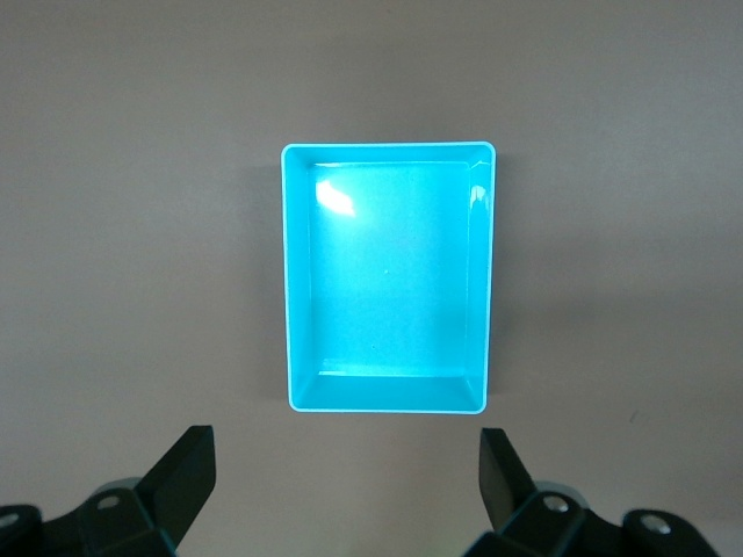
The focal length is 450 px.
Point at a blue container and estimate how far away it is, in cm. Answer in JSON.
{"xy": [388, 223], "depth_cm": 61.6}
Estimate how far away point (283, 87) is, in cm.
59.3
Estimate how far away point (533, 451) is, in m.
0.662
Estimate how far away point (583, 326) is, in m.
0.630
